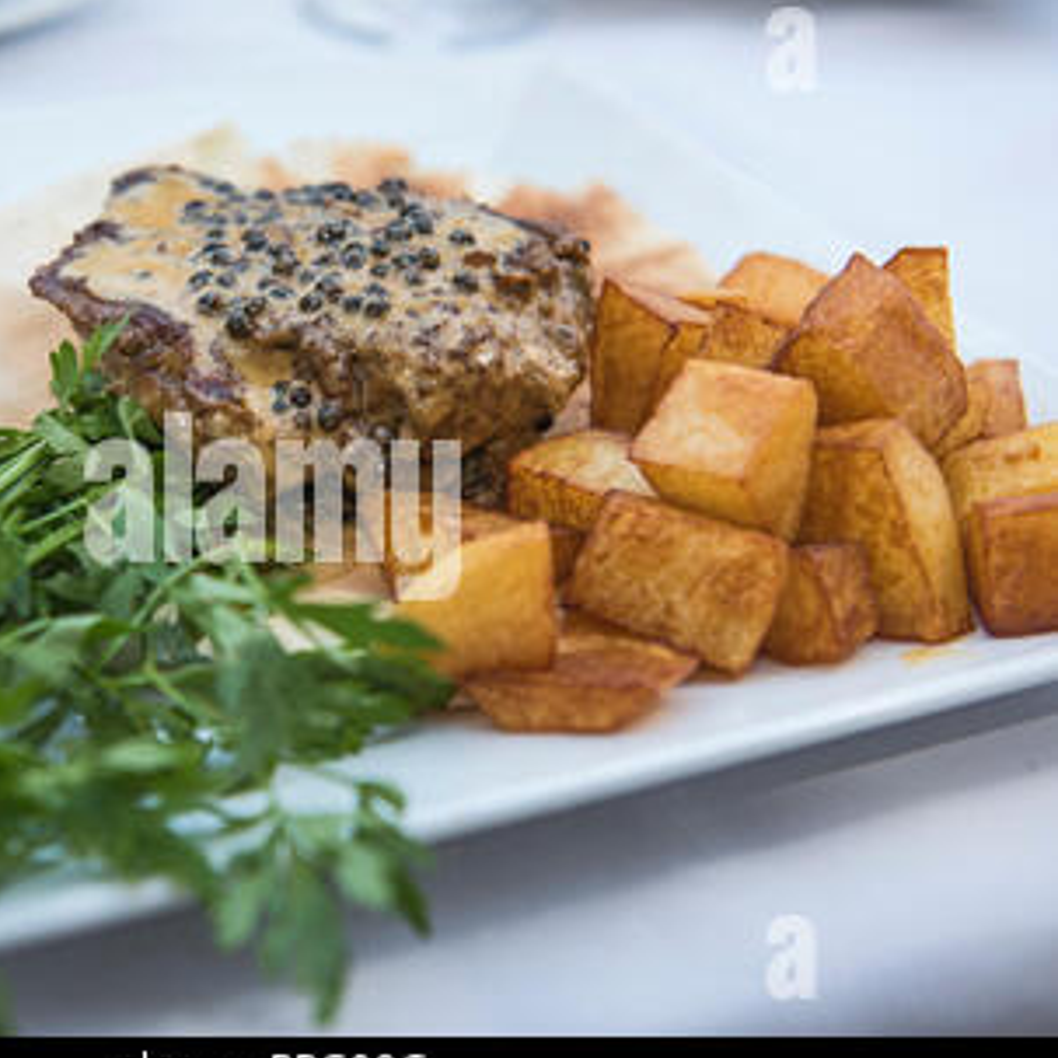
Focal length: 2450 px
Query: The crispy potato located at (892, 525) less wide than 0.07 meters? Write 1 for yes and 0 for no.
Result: 1
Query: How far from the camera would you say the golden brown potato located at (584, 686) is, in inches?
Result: 16.0 inches.
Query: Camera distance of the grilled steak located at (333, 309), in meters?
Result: 0.476 meters.
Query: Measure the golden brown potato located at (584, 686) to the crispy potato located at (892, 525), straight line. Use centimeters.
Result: 6.9 centimeters.
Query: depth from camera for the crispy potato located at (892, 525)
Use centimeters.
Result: 43.5 centimeters.
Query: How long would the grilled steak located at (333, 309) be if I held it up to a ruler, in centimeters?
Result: 10.8 centimeters.
